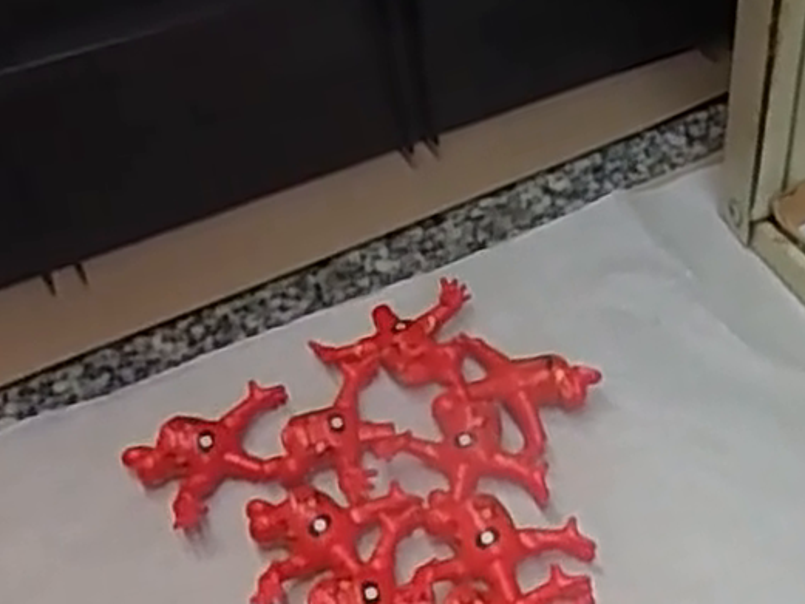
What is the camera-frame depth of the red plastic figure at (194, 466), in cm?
33.5
